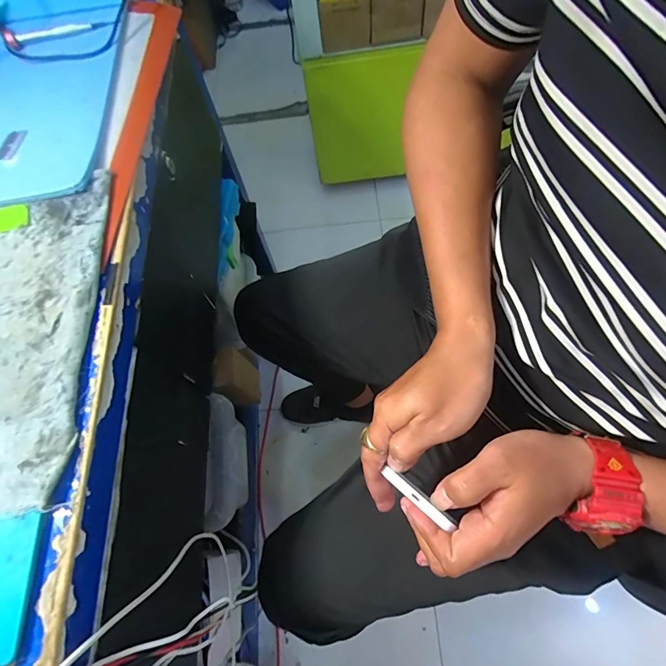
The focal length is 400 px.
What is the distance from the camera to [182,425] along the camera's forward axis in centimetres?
46.6

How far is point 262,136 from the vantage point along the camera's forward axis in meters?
1.41

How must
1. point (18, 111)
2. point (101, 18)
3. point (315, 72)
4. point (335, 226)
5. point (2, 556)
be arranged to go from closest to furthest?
point (2, 556)
point (18, 111)
point (101, 18)
point (315, 72)
point (335, 226)

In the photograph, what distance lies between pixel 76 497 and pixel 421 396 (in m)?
0.24

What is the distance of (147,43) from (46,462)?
0.47m

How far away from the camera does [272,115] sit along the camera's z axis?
1.56 m

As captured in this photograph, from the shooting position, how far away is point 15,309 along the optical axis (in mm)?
317

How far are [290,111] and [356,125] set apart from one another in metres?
0.43

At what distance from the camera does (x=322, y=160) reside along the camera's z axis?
49.24 inches

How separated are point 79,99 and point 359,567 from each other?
571mm

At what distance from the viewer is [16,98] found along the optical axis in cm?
41.8

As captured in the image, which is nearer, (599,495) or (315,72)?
(599,495)

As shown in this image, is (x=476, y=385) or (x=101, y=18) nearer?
(x=476, y=385)

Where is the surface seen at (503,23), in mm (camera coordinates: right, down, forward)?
(121, -219, 283)

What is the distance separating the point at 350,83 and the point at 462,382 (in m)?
1.13

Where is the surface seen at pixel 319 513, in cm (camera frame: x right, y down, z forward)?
(-1.5, 20.2, 44.9)

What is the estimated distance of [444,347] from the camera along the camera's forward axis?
30.2 cm

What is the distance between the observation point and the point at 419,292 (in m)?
0.47

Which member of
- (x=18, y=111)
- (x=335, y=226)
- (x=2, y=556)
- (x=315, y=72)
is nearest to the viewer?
(x=2, y=556)

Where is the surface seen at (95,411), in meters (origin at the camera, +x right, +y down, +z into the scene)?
(-0.173, 0.057, 0.291)

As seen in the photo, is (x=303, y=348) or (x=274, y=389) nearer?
(x=303, y=348)

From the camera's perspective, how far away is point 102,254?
1.098 feet

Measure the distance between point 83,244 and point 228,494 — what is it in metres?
0.50
